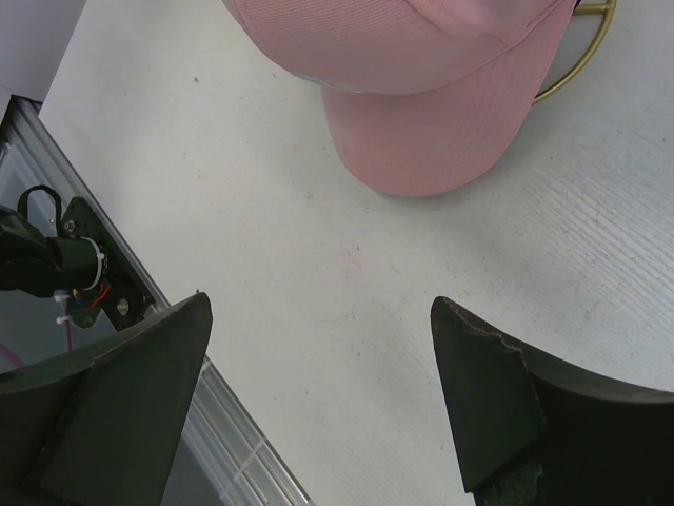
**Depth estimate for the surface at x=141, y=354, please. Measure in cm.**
9.7 centimetres.

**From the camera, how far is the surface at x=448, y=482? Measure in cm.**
31.5 centimetres.

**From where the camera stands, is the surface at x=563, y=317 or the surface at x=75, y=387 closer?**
The surface at x=75, y=387.

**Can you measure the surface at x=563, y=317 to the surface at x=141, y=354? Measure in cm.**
27.0 centimetres.

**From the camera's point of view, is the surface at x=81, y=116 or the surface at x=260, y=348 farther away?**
The surface at x=81, y=116.

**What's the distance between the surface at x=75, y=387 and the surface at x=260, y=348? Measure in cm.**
33.8 centimetres.

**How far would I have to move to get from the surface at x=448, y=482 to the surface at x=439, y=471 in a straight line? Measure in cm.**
0.9 centimetres.

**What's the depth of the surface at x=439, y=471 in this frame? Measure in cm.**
31.8 centimetres.

